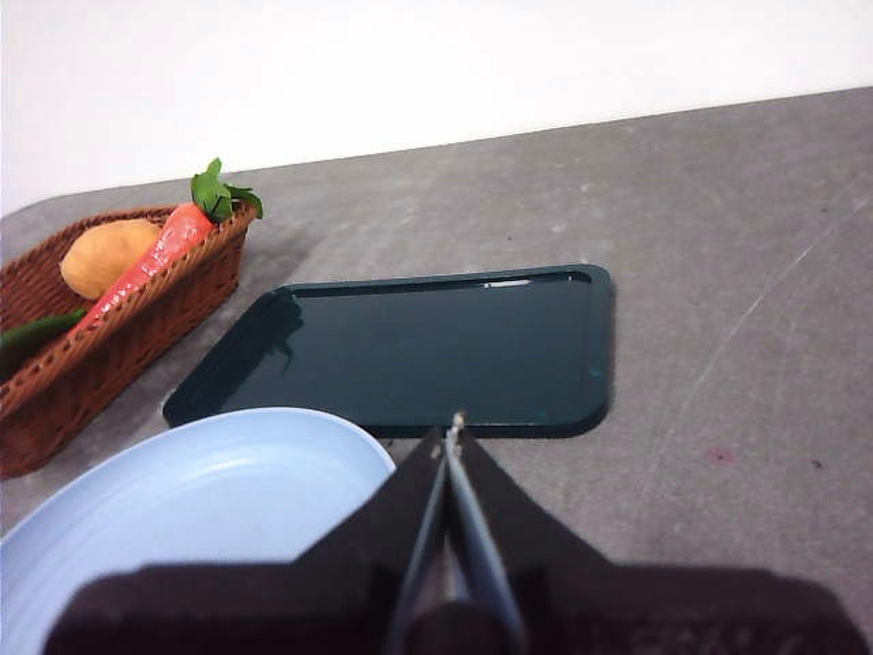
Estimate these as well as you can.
Seen in this image, does the gripper lie left or right of the black tray located at column 424, row 347?
1) right
2) left
Answer:
1) right
Imagine someone sliding the black tray located at column 424, row 347 over to the blue plate located at column 176, row 506. Right or left, in the image?
1) left
2) right
Answer:
1) left
Judging by the image, which way, down or up, should the black tray located at column 424, row 347 go to reach the blue plate located at column 176, row 506?
1) up
2) down
Answer:
2) down
